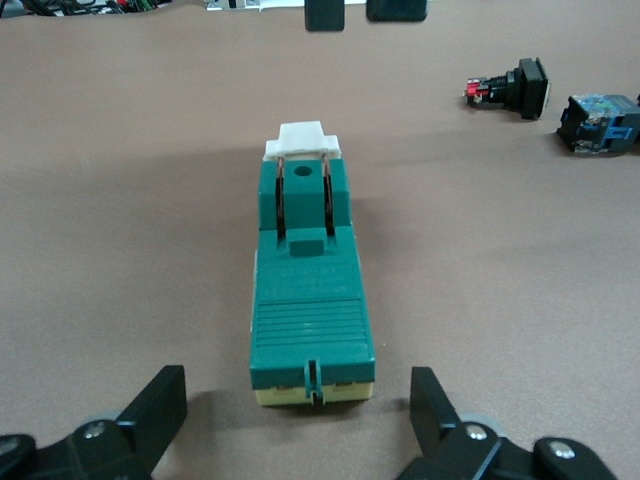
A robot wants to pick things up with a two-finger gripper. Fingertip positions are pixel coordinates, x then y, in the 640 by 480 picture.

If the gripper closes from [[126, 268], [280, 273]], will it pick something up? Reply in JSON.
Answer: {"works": false, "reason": "finger_hits_object"}

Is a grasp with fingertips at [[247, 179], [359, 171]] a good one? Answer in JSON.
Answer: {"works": false, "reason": "off_balance"}

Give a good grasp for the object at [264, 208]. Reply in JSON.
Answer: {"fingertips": [[237, 260], [377, 253]]}

